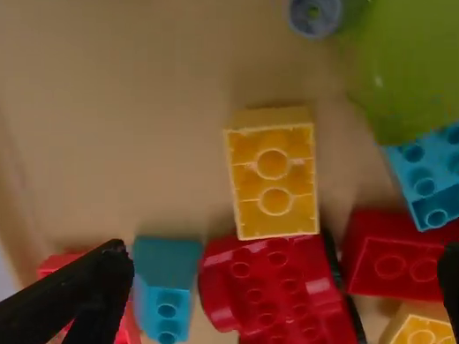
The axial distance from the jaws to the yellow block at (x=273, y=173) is 4.2 centimeters.
